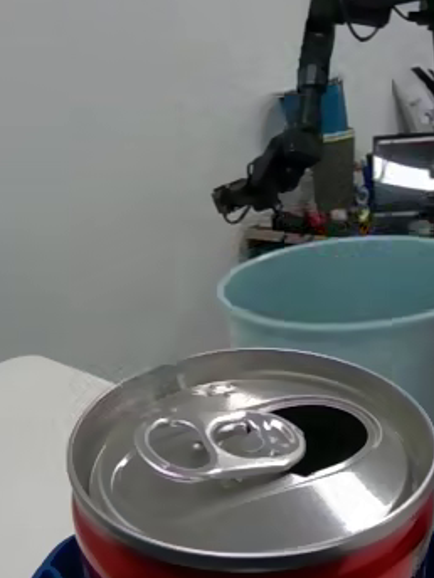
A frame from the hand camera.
**What depth would a depth sensor at the camera report for the point at (x=29, y=257), in cm? No need to be exact. Say it as you would aloud.**
One hundred fifty centimetres.

**Of the point at (x=127, y=12) and the point at (x=362, y=207), which one is farther from the camera?**
The point at (x=362, y=207).

**How far away from the viewer does the point at (x=49, y=543) sit, in cm? No need to be exact. Say it as you would aloud.**
Fifty-four centimetres.

**From where this photo was taken, how far away is the point at (x=54, y=377), in cm? No need to be exact. Say it as you would aloud.**
Eighty-six centimetres.

**How distant is the point at (x=362, y=207) from the point at (x=224, y=254), in cm? No need to be exact. Say it as you would aloud.**
Forty-six centimetres.

**Looking at this photo, what's the depth of the point at (x=246, y=241), in cm? No need to be exact. Say it as you would aloud.**
Two hundred centimetres.

**The point at (x=224, y=254) — depth, in cm? No need to be exact. Say it as you would aloud.**
One hundred ninety-four centimetres.

